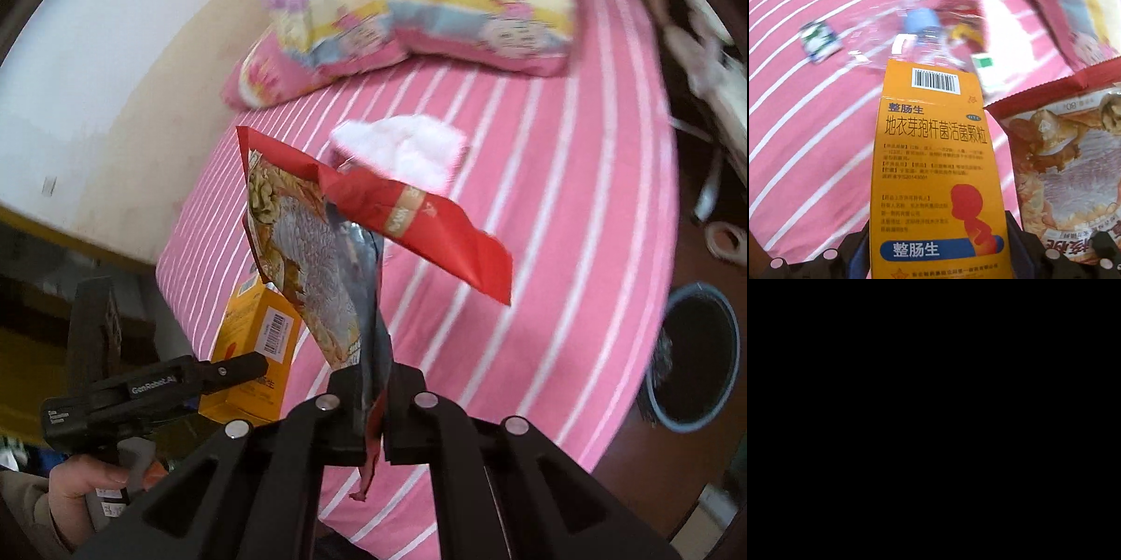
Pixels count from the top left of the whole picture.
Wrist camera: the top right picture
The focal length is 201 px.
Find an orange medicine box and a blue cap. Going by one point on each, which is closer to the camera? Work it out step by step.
Orange medicine box: pixel (937, 179), depth ≈ 10.3 cm
Blue cap: pixel (920, 22), depth ≈ 27.7 cm
Depths: 10.3 < 27.7
Answer: orange medicine box
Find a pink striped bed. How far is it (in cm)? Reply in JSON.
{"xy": [780, 121], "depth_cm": 24.3}
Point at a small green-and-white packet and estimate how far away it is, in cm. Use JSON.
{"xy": [818, 40], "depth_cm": 25.4}
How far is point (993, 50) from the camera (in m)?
0.315
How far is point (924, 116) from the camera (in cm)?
11.8
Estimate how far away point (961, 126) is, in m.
0.121
